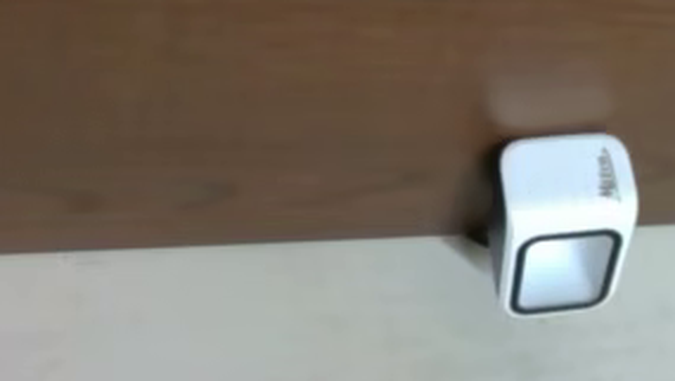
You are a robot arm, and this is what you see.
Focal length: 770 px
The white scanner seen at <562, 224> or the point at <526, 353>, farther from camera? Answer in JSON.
{"result": "point at <526, 353>"}
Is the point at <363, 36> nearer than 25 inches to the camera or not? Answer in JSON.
{"result": true}
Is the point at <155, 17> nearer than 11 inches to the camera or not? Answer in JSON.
{"result": false}
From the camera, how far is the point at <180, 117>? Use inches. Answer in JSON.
{"result_in": 17.7}
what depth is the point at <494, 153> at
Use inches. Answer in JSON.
{"result_in": 20.4}
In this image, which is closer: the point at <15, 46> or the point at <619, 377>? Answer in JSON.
{"result": "point at <15, 46>"}
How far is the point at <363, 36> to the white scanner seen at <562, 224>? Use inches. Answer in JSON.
{"result_in": 7.2}
